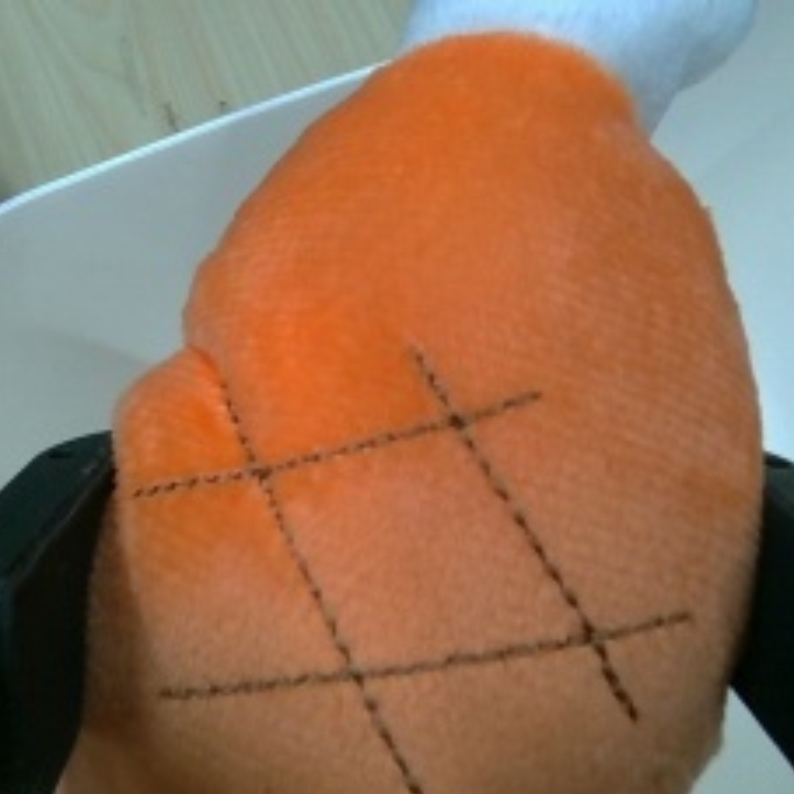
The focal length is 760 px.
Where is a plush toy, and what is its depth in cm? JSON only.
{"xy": [424, 578], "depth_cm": 6.2}
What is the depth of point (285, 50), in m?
0.356
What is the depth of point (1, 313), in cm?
17.1
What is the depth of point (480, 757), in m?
0.063
